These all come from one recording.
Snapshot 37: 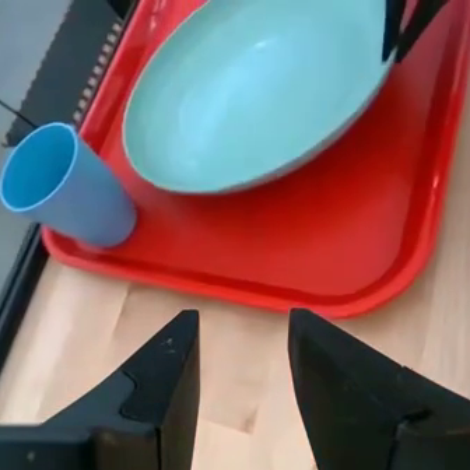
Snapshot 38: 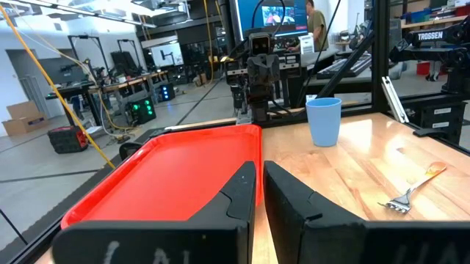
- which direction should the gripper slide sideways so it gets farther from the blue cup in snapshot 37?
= right
